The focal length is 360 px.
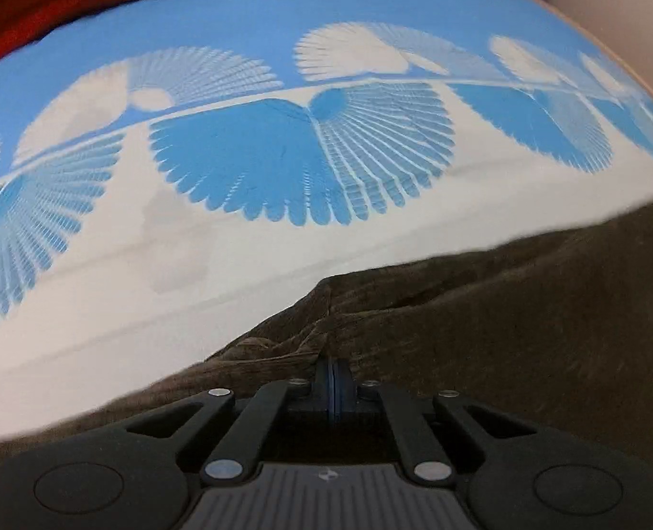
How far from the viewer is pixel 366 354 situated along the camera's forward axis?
15.3 centimetres

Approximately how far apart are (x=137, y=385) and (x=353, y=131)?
0.756 feet

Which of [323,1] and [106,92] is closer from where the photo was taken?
[106,92]

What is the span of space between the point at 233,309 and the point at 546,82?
0.507m

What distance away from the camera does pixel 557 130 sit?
321 mm

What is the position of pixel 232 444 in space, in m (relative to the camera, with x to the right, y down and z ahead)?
(-0.021, 0.038, 0.068)

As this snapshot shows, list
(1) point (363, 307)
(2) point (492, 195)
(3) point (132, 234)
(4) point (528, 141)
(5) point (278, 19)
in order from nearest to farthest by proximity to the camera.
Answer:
(1) point (363, 307)
(3) point (132, 234)
(2) point (492, 195)
(4) point (528, 141)
(5) point (278, 19)

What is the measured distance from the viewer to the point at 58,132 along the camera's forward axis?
24.7cm

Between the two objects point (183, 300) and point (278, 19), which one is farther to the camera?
point (278, 19)

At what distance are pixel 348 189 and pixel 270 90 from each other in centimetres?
13.5

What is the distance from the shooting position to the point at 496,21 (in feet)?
1.663

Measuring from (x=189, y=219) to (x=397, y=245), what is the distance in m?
0.130

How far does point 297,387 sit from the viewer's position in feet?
0.344

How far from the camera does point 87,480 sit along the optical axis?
4.7 cm

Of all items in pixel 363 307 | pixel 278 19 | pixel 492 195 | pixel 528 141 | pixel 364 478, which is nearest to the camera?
pixel 364 478

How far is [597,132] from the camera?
1.137ft

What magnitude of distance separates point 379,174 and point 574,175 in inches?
8.36

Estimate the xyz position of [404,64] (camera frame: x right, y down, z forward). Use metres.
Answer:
(0.084, -0.221, 0.340)

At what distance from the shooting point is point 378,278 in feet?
0.568

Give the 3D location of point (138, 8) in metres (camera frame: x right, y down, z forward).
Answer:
(-0.310, -0.427, 0.411)

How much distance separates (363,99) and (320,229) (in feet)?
0.502

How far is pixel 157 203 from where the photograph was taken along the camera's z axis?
21.4 centimetres

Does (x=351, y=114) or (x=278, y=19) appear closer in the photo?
(x=351, y=114)
